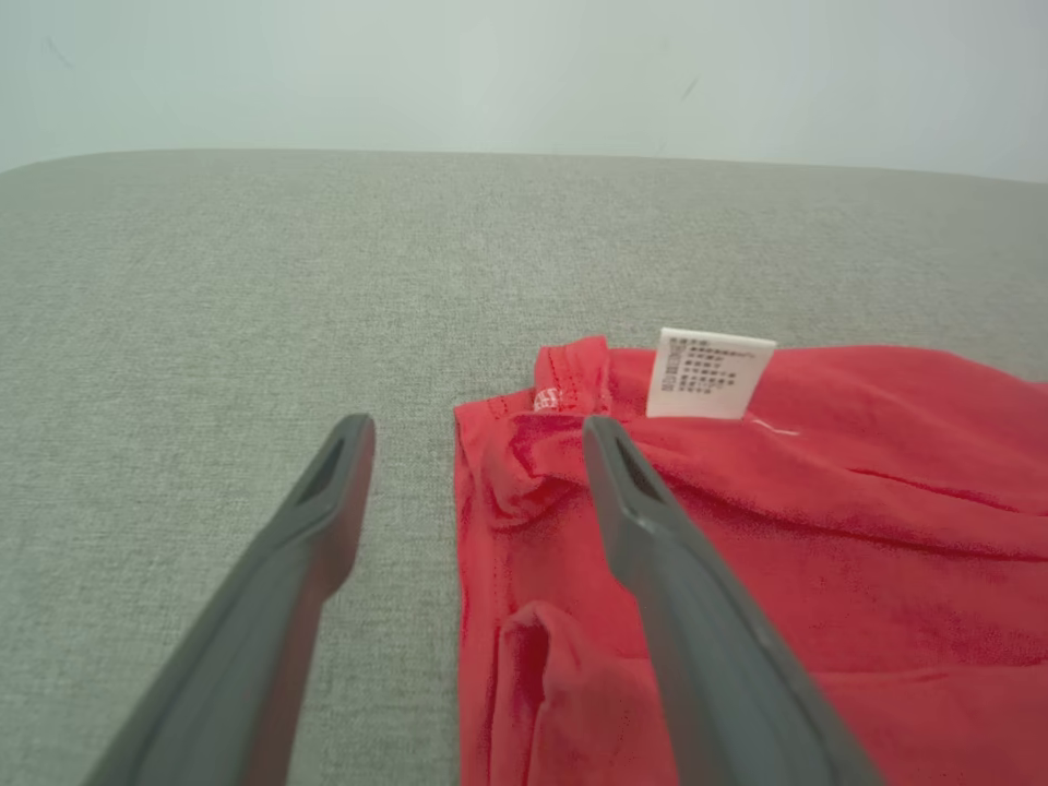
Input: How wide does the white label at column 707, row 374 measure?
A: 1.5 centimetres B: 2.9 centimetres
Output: B
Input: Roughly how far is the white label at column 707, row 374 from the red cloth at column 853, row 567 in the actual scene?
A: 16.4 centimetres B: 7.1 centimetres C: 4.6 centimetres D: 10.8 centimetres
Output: B
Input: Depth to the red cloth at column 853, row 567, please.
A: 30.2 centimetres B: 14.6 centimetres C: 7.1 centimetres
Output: B
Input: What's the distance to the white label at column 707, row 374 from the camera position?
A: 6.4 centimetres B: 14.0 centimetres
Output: B
